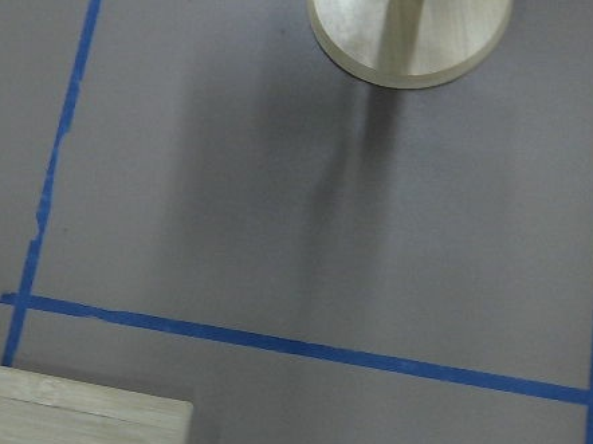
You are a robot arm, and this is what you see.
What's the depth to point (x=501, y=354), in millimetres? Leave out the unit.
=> 423
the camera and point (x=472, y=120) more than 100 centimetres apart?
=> No.
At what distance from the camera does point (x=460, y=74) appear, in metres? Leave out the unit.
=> 0.469
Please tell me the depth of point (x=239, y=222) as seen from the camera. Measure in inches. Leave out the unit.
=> 17.7
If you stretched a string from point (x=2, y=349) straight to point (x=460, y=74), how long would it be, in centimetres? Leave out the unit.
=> 39.0
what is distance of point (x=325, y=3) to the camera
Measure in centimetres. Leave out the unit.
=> 47.6
